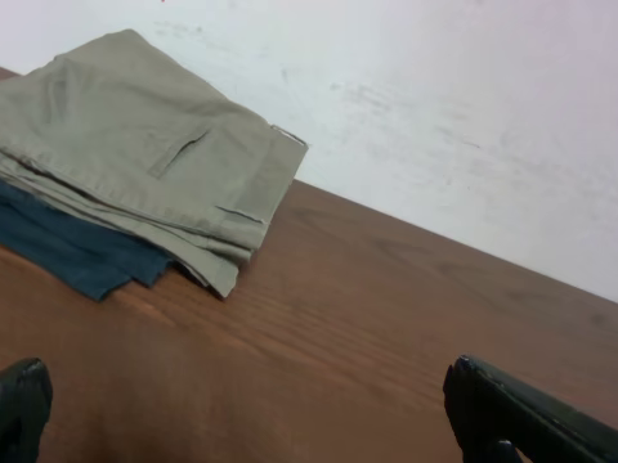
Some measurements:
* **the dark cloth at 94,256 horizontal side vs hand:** left
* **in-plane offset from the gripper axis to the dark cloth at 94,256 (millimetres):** left: 118, down: 84
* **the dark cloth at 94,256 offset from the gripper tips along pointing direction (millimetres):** 205
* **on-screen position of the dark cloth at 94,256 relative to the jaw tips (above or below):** above
